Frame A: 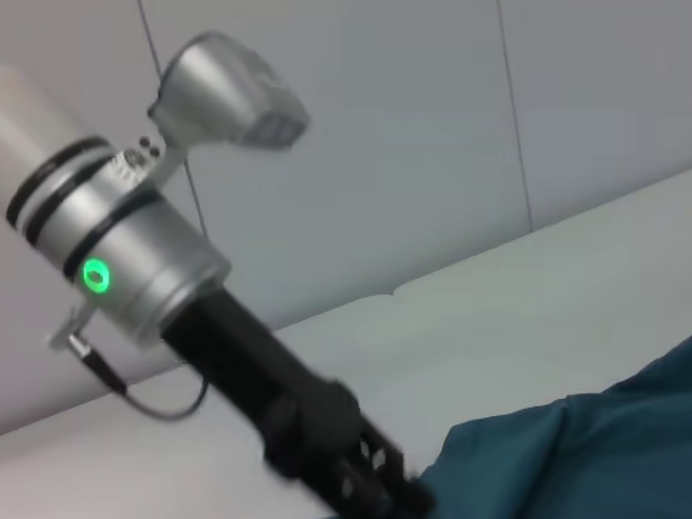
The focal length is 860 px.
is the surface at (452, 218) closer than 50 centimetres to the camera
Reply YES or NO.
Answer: NO
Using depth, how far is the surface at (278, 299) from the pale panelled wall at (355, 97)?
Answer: approx 21.9 centimetres
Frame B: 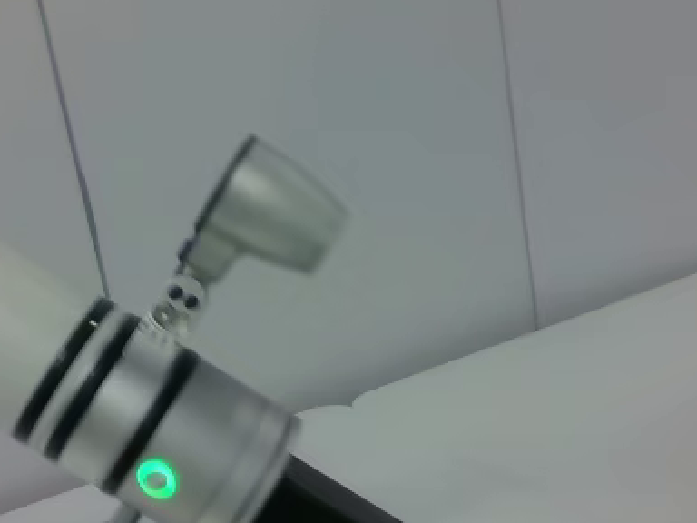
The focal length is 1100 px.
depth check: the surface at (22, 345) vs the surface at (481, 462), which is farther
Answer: the surface at (481, 462)
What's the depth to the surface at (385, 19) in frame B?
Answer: The depth is 86.7 centimetres.
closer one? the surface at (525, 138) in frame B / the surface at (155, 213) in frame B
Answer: The surface at (155, 213) in frame B, it seems.
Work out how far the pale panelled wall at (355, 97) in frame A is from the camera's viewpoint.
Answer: Roughly 87.3 centimetres from the viewpoint.
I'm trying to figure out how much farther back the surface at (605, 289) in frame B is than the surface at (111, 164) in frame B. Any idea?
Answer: 23.4 centimetres farther.
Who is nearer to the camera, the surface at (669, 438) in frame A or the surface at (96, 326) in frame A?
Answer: The surface at (669, 438) in frame A is closer to the camera.
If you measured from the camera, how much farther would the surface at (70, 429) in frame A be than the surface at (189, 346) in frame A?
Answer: Around 33.5 centimetres, I think.
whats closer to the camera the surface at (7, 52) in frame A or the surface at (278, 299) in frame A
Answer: The nearer one is the surface at (7, 52) in frame A.
